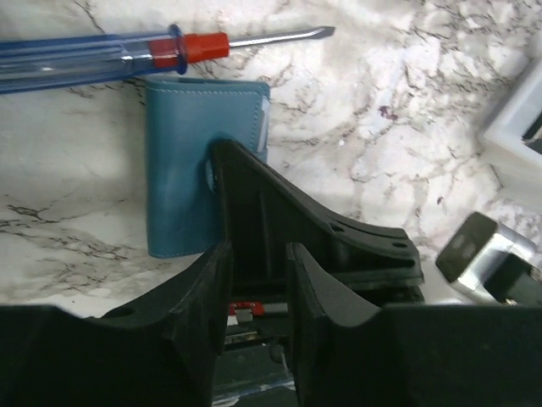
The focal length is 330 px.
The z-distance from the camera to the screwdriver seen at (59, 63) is 0.144 m.
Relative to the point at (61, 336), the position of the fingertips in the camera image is higher.
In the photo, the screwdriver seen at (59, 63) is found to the left of the gripper.
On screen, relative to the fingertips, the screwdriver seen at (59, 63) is higher.
